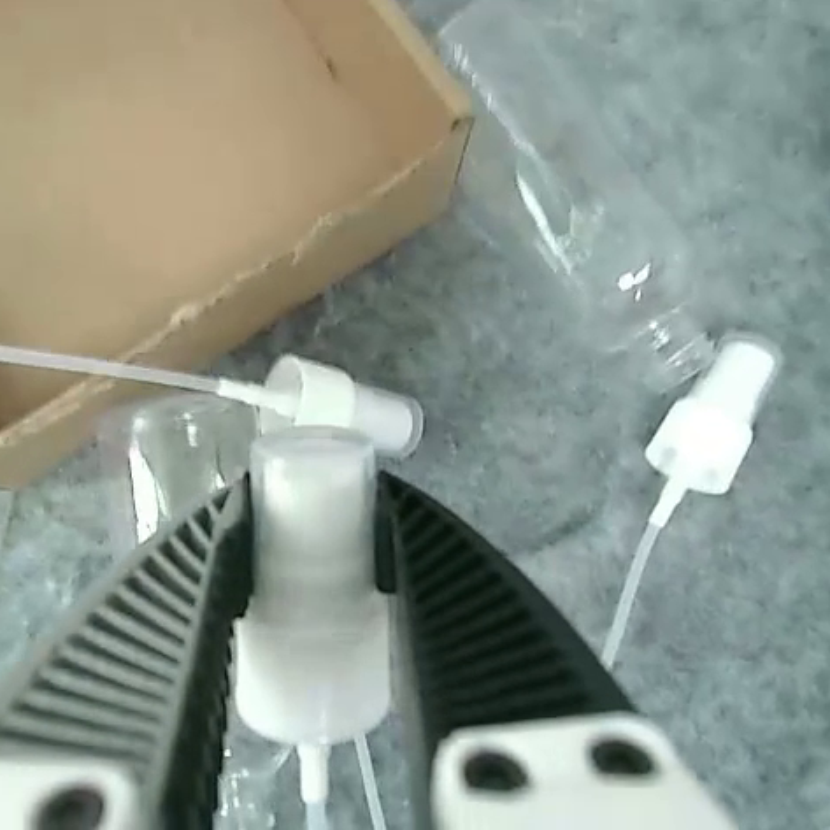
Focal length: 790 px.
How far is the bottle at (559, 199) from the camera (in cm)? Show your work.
Actual span ≈ 13.4 cm
Edge pixels: (449, 24), (676, 384)
Span in the image = √((676 − 449)² + (384 − 24)²) = 426 px
Distance from the camera = focal length × actual span / span in the image = 790 × 13.4 / 426 = 24.8 cm
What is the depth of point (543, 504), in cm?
22.1
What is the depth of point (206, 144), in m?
0.247
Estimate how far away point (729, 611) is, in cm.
21.4
